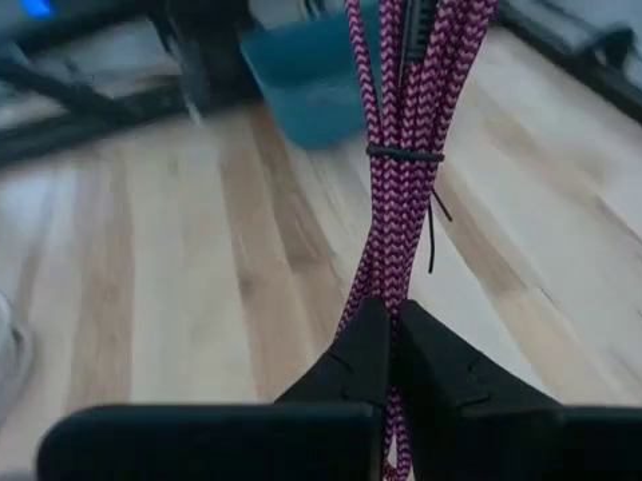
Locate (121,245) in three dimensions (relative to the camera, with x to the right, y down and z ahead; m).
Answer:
(-0.183, 0.005, 0.410)

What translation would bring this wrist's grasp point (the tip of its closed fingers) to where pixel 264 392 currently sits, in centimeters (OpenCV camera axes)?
(-5.5, 8.1, 18.1)

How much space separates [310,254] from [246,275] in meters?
0.055

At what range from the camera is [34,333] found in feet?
1.179

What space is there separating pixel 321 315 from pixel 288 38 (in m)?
0.330

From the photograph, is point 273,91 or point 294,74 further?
point 294,74

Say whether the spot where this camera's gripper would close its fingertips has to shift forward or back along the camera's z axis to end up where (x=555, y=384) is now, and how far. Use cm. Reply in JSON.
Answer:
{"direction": "forward", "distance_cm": 14.7}

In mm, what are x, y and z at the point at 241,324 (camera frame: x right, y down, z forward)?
(-59, 63, 328)

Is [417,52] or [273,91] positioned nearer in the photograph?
[417,52]

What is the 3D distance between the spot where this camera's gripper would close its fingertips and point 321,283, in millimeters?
232

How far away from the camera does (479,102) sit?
46.0 cm

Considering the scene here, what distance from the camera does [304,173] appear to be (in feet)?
1.419

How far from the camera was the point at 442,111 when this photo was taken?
8.8cm

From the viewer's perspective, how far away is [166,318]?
0.345 meters

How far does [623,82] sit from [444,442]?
0.495 metres

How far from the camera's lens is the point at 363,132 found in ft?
1.498

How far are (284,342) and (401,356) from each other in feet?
0.765

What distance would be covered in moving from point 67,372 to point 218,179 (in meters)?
0.216

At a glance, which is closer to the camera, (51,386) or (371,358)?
(371,358)

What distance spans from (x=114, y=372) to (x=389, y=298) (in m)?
0.289

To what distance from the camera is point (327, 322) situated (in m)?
0.315

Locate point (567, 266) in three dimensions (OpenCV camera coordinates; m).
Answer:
(0.182, 0.019, 0.307)

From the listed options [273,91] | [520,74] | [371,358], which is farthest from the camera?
[520,74]

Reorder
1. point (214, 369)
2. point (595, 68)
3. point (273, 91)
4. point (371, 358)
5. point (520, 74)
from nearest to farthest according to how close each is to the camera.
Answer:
point (371, 358)
point (214, 369)
point (273, 91)
point (595, 68)
point (520, 74)

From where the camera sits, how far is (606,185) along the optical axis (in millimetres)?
351

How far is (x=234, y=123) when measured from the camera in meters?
0.514

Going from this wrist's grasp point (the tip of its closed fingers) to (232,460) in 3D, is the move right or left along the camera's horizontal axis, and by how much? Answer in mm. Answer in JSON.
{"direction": "left", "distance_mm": 26}
